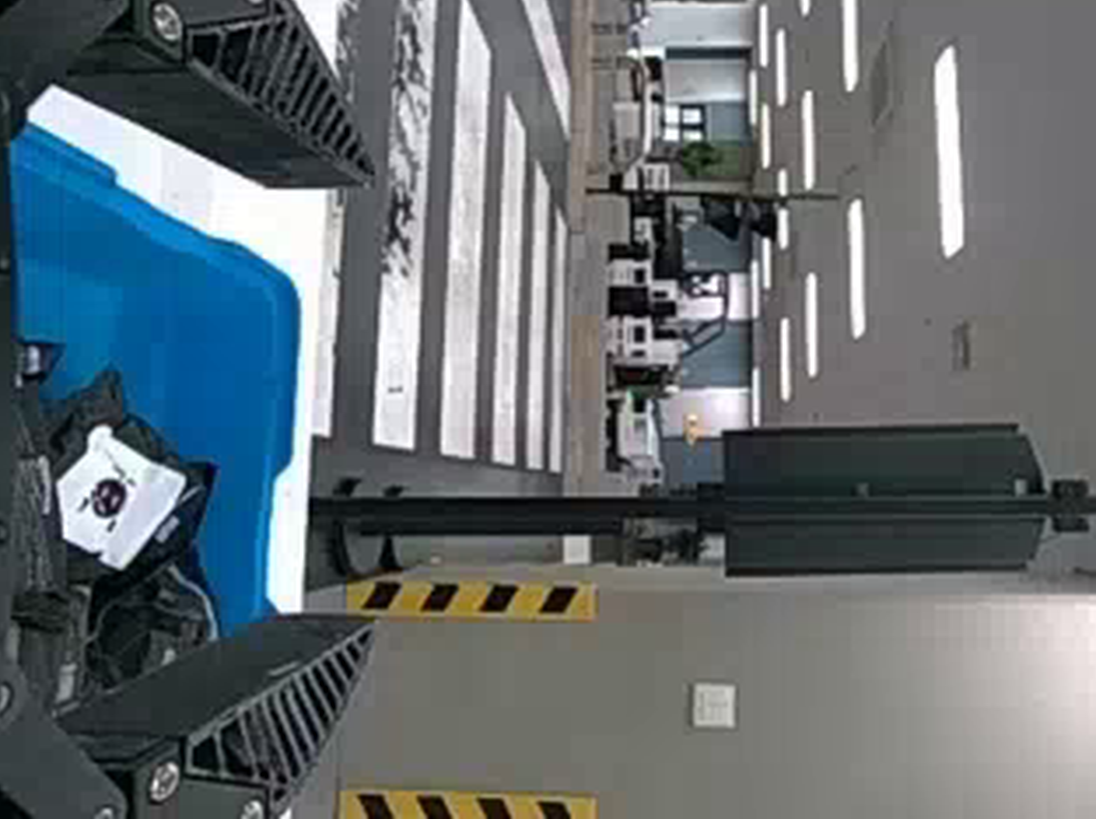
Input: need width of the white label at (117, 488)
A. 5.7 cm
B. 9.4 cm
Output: A.
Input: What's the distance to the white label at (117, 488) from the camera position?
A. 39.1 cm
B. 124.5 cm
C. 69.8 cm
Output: A.
